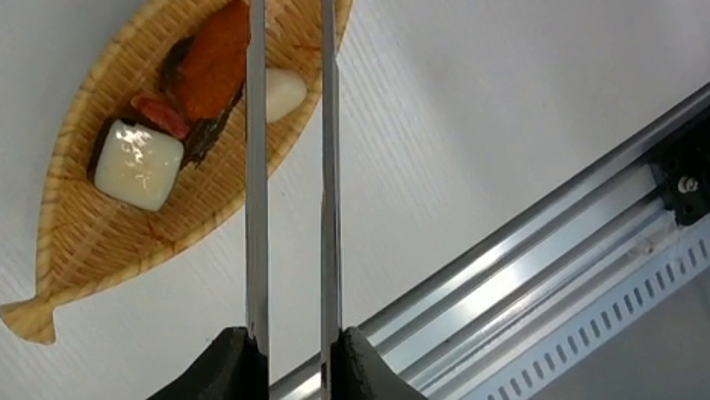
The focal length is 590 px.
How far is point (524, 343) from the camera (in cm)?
44.8
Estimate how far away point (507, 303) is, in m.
0.437
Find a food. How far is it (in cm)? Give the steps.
Pixel: (140, 158)
Endpoints: (100, 151), (175, 180)
Span in the image = √((175 - 100)² + (180 - 151)²) = 80 px
Real span ≈ 4.2 cm
Depth = focal length × real span / span in the image = 590 × 4.2 / 80 = 31.0 cm
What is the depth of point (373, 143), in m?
0.378
